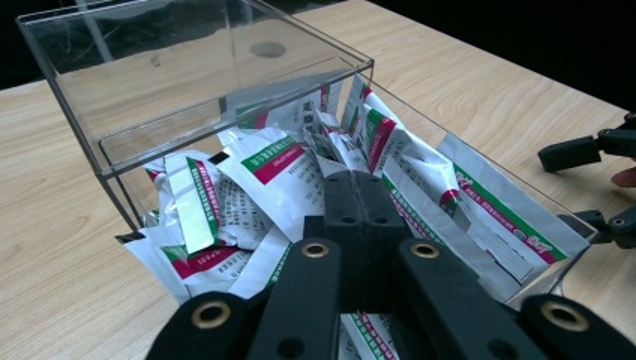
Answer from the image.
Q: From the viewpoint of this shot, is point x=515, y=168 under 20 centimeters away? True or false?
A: False.
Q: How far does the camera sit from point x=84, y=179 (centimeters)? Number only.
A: 27.0
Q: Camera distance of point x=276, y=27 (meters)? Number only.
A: 0.249
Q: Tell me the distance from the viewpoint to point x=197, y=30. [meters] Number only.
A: 0.294
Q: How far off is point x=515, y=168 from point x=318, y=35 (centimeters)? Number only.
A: 21.5
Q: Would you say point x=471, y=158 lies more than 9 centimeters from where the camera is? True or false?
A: True.
